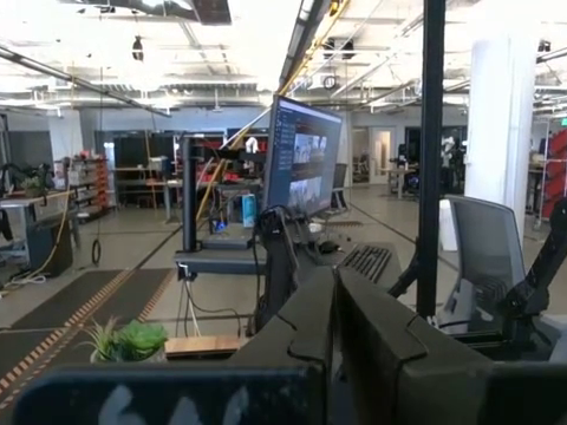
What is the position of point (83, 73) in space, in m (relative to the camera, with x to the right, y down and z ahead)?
(-2.811, -1.952, 5.493)

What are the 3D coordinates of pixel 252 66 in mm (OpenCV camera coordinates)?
(-431, -2038, 5387)

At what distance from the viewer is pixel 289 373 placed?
0.035 m

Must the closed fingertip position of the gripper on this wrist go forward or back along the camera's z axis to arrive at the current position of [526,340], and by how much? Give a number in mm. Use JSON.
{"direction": "forward", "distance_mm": 815}

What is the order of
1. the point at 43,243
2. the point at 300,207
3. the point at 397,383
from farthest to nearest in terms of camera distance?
the point at 43,243
the point at 300,207
the point at 397,383

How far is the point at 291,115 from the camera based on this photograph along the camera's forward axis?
1.227 m

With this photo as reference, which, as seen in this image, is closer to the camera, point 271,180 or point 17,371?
point 271,180

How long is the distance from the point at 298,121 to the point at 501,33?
299.3 cm

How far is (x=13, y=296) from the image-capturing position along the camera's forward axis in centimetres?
375.1

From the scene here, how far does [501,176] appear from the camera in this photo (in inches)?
131.29

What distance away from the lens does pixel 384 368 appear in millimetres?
63

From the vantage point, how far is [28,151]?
5.605 meters

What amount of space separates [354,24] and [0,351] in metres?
4.719

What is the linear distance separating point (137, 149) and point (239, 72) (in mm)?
1875

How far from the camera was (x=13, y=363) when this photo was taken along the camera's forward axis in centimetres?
259.4

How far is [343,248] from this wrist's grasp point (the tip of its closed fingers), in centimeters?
153.9

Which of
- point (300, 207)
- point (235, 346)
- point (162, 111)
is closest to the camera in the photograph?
point (235, 346)

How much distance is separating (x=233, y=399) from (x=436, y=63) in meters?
0.908

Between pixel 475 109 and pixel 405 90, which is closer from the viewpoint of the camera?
pixel 475 109

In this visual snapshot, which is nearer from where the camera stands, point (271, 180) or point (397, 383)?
point (397, 383)

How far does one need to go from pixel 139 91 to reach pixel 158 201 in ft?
5.406

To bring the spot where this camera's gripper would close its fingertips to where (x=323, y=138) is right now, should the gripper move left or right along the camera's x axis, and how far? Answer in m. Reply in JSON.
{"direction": "right", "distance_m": 0.143}

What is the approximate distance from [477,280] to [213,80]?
4722mm

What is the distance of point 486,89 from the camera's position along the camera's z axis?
3361mm

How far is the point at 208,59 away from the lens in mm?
5324

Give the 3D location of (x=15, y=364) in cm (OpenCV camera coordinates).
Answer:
(-177.1, 100.7, 257.6)

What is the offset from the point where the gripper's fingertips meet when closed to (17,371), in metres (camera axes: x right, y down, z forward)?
(-1.724, 1.002, 2.388)
